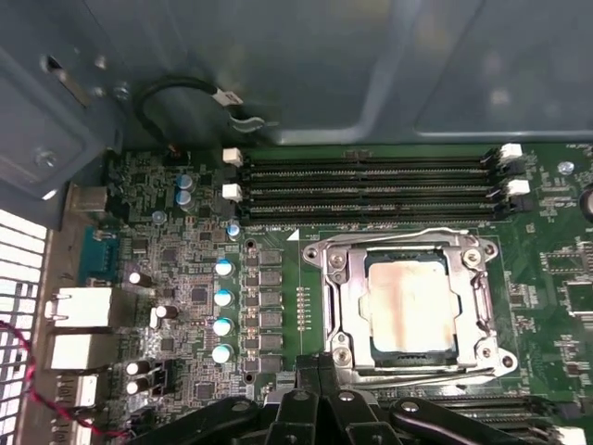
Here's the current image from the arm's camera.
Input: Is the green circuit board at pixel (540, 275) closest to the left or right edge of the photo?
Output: right
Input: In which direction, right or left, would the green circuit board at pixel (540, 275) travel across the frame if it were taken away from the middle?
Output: right
